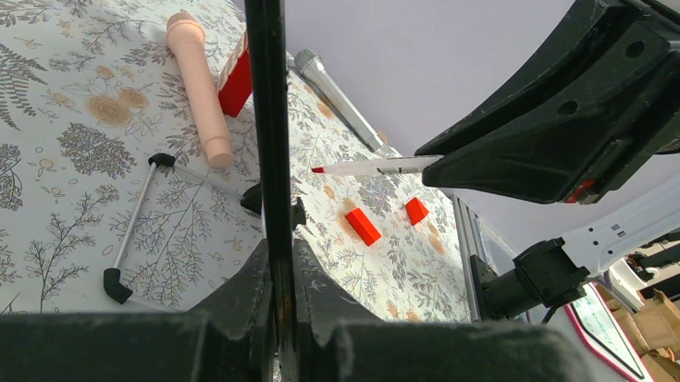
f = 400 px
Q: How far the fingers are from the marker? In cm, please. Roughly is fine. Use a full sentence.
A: The marker lies roughly 11 cm from the fingertips.
